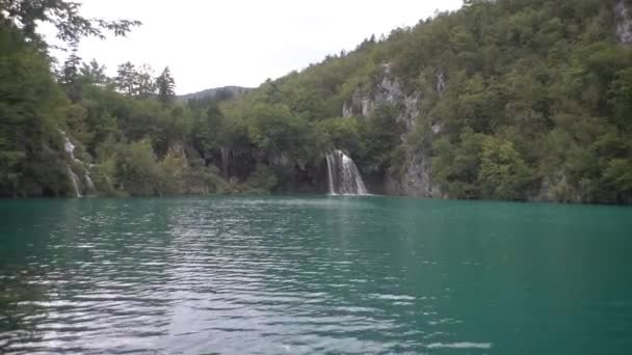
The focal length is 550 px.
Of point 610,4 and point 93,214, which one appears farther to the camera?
point 610,4

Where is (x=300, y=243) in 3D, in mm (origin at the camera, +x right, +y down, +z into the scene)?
(-577, 2528, 21047)

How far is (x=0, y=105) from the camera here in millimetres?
24828

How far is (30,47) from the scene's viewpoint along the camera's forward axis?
1938 centimetres

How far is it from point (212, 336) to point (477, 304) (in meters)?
5.73

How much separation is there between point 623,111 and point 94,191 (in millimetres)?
52300

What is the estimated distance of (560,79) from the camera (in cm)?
6506

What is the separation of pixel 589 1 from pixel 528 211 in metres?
47.6

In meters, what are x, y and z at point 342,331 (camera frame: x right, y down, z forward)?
(0.45, 2.64, 9.39)

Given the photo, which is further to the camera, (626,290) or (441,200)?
(441,200)

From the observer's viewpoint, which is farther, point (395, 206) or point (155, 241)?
point (395, 206)

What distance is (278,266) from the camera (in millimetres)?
15898

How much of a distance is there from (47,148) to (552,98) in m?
54.1

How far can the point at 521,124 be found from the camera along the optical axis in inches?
2657

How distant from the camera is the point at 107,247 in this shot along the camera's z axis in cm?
1867

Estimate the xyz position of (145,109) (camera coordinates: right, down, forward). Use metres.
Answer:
(-23.81, -9.48, 76.50)

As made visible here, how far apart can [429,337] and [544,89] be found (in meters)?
63.9

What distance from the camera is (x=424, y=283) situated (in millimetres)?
13656

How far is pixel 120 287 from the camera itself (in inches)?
497

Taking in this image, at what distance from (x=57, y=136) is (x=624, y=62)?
5444 cm

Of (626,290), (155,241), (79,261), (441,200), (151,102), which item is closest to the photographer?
(626,290)

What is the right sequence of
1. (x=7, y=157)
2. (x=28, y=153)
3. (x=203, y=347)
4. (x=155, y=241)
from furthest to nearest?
1. (x=28, y=153)
2. (x=7, y=157)
3. (x=155, y=241)
4. (x=203, y=347)

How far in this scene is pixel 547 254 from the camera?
60.8ft
